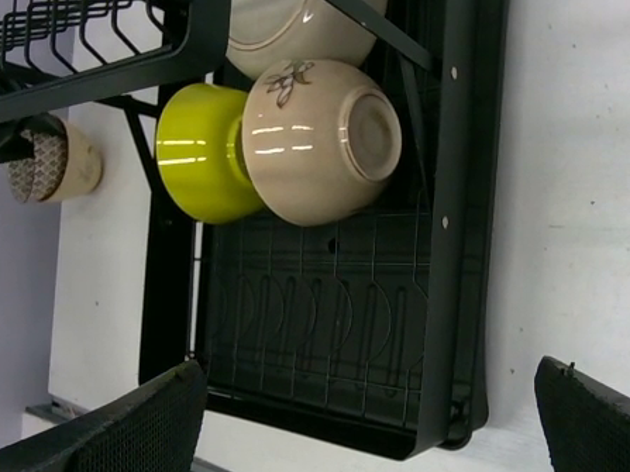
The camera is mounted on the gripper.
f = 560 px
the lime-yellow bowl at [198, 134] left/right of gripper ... Left.
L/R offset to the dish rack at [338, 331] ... Left 1.2 in.
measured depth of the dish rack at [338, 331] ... 18.4 in.
